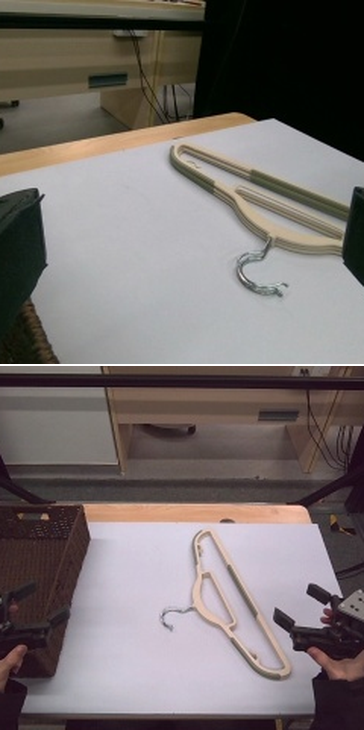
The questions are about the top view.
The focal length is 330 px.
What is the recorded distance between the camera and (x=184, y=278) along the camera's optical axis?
33.4cm

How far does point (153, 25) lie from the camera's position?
1.261 metres

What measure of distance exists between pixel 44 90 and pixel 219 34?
81.3 cm

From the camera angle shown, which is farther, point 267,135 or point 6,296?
point 267,135

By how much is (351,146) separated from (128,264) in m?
0.998

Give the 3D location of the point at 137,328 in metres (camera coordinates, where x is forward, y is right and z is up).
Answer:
(0.279, -0.039, -0.125)

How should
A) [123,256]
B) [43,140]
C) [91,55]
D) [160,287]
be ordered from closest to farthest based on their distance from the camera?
[160,287] → [123,256] → [91,55] → [43,140]

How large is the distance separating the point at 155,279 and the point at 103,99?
6.700ft

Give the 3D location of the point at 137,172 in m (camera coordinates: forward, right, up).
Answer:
(0.488, -0.067, 0.015)

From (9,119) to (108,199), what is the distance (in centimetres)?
176.9

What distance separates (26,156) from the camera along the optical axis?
1.667 ft

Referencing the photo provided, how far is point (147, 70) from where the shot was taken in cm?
170.7

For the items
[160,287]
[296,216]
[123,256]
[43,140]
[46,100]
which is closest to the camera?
[160,287]

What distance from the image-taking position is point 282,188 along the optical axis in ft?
1.623

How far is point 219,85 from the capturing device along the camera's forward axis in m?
1.551

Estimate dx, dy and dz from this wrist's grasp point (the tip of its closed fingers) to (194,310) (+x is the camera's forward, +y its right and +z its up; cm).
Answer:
(19.0, 1.0, -11.1)

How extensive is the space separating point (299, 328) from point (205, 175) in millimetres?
234

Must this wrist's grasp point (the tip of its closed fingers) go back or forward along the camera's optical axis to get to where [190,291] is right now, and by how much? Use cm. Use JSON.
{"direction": "forward", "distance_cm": 20.7}

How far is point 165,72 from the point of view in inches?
69.84

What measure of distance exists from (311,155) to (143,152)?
31.6cm

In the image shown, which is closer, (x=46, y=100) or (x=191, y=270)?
(x=191, y=270)

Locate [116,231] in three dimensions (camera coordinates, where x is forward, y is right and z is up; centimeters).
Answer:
(37.6, -7.6, -5.7)

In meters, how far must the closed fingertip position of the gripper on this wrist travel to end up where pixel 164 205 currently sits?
0.318

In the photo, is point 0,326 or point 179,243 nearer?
point 0,326

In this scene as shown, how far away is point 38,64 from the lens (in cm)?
136.4

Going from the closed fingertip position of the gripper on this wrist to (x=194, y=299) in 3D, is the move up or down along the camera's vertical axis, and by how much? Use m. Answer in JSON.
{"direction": "down", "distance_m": 0.105}

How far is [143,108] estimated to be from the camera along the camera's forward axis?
1.876 meters
